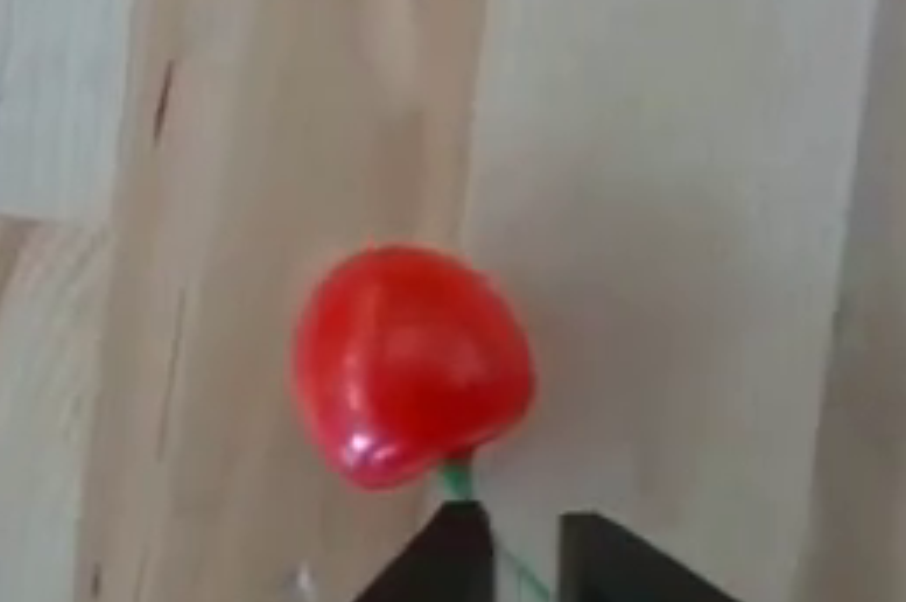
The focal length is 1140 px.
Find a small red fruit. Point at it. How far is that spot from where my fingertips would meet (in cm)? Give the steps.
Where the fingertips would meet: at (524, 555), depth: about 11.0 cm
Small red fruit: at (411, 365), depth: about 12.0 cm
Forward = object depth - fingertip depth = 12.0 - 11.0 = 1.0 cm
Right of the fingertips: about -1.1 cm
Down from the fingertips: about -1.8 cm
Distance = sqrt(forward^2 + right^2 + down^2) = sqrt(1.0^2 + (-1.1)^2 + (-1.8)^2) = 2.3 cm
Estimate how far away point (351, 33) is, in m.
0.134
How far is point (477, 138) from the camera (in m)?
0.132
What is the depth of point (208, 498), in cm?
13.9
